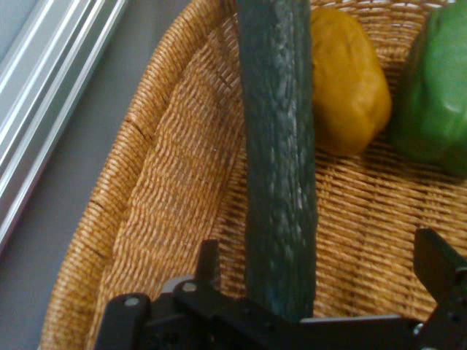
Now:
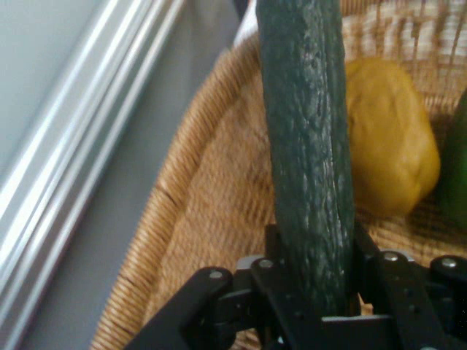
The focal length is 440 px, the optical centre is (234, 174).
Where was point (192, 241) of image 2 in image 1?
[160, 176]
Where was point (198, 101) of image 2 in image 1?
[167, 41]
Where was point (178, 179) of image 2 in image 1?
[148, 115]
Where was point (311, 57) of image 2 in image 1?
out of view
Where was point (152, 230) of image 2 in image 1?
[122, 160]
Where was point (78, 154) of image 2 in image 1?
[44, 97]
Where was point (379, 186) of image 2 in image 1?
[334, 124]
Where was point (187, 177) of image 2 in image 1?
[157, 114]
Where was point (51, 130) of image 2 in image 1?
[16, 72]
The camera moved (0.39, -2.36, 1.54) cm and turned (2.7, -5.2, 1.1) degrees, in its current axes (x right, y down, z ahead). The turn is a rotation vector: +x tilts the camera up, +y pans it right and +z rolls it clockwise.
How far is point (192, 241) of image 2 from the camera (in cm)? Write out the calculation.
In image 1: (160, 176)
Lens distortion: small
With the camera's turn undone = (160, 176) rotated by (-2.7, 5.2, -1.1) degrees = (201, 198)
Disparity in y = 198 - 241 = -43 px
Pixels from centre = 198 - 174 = 24 px
Depth = (focal length · move down - pixels from centre · move ahead) / disparity = (440 · (-2.36) - 24 · 1.54) / (-43) = (-1038.4 - 36.96) / (-43) = -1075.36 / (-43) = 25.0 cm
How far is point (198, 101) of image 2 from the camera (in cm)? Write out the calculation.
In image 1: (167, 41)
Lens distortion: small
With the camera's turn undone = (167, 41) rotated by (-2.7, 5.2, -1.1) degrees = (206, 65)
Disparity in y = 65 - 101 = -36 px
Pixels from centre = 65 - 174 = -109 px
Depth = (focal length · move down - pixels from centre · move ahead) / disparity = (440 · (-2.36) - (-109) · 1.54) / (-36) = (-1038.4 - (-167.86)) / (-36) = -870.54 / (-36) = 24.2 cm
